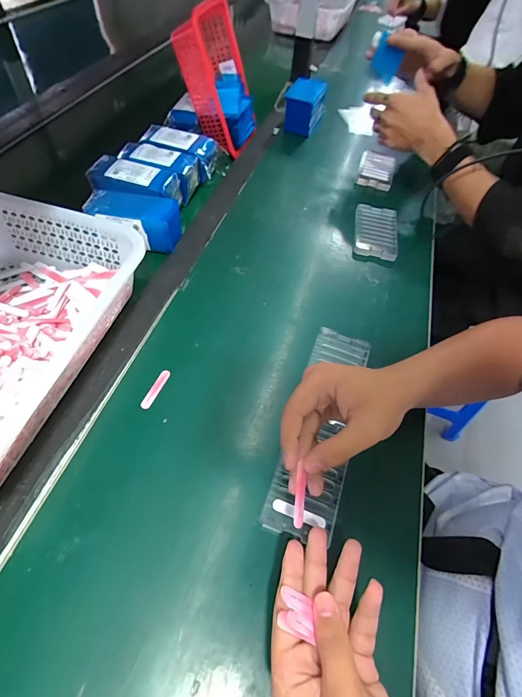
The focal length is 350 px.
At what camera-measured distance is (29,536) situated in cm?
30.9

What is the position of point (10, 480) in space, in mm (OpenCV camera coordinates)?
(-238, 125, 333)

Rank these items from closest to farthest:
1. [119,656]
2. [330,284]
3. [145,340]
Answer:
[119,656] < [145,340] < [330,284]

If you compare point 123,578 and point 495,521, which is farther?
point 495,521

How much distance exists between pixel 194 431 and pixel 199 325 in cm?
14.3

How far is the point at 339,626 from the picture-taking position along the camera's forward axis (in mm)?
239

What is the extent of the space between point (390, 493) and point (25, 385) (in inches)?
15.41

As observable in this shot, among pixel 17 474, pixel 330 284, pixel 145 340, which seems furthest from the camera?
pixel 330 284

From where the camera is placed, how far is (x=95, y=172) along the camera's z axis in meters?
0.537

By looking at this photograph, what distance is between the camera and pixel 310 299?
50.3 centimetres

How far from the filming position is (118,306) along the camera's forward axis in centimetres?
43.8

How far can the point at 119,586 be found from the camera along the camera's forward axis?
11.55 inches

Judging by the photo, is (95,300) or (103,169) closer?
(95,300)

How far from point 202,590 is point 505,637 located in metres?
0.248

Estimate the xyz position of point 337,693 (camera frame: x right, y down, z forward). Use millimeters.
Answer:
(45, 204, 207)

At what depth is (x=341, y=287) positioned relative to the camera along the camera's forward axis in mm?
522

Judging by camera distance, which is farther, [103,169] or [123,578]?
[103,169]

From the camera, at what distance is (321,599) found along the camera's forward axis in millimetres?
251

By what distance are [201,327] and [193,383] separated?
0.081 meters

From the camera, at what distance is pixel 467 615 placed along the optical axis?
313 millimetres

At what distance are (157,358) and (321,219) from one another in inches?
15.06

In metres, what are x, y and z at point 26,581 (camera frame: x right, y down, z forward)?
(-0.194, 0.192, 0.290)

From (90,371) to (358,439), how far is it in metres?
0.307
